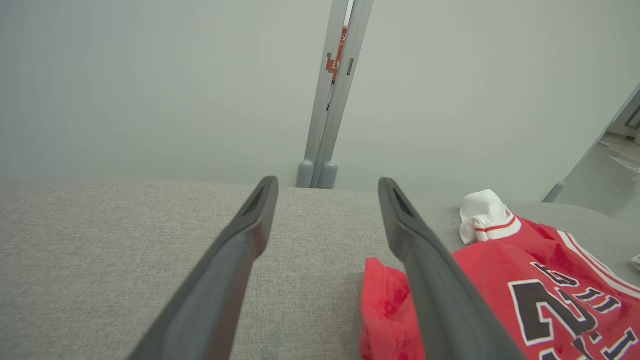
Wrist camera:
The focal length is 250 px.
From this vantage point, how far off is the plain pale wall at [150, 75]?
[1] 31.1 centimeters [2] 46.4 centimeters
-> 2
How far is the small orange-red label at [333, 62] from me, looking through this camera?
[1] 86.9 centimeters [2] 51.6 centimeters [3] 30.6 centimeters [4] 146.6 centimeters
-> 2
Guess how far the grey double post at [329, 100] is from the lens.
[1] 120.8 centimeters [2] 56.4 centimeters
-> 2
